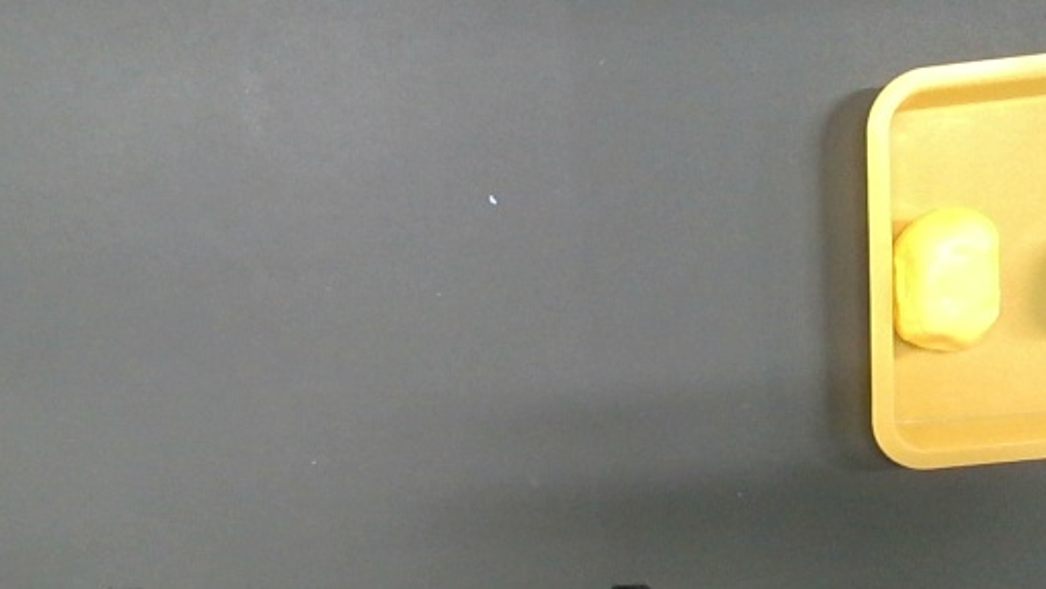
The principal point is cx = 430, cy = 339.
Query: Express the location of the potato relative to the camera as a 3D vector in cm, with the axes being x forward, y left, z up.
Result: (49.2, -32.1, 3.8)
